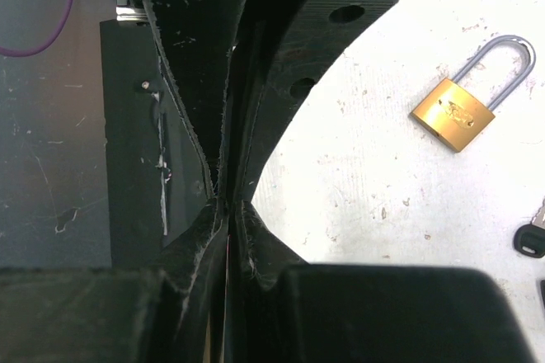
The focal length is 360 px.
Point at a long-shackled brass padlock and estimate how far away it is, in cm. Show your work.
Location: (450, 111)
Opposite edges: (434, 133), (526, 41)
Span in pixels = sqrt((526 - 434)^2 + (133 - 41)^2) = 130 px
Real span: about 12.0 cm
Distance = focal length * real span / span in pixels = 360 * 12.0 / 130 = 33.2 cm
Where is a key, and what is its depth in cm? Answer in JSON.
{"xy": [533, 237], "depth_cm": 31.7}
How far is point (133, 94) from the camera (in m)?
0.423
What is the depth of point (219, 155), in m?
0.131
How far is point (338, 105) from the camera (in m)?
0.366
